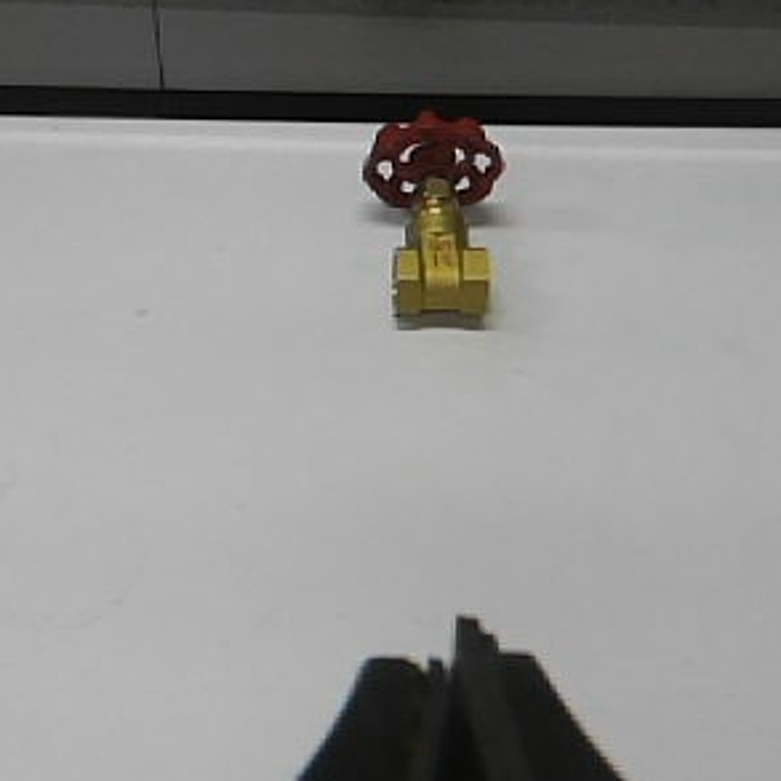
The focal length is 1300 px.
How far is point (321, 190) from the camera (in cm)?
52.1
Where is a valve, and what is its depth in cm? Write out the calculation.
Location: (433, 166)
Edges: (416, 321), (438, 117)
Size in the image = √((438 - 416)² + (321 - 117)²) = 205 px
Physical size ≈ 7.5 cm
Depth = focal length · physical size / size in the image = 1300 · 7.5 / 205 = 47.6 cm
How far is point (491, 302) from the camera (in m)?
0.484
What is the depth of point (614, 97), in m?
0.562
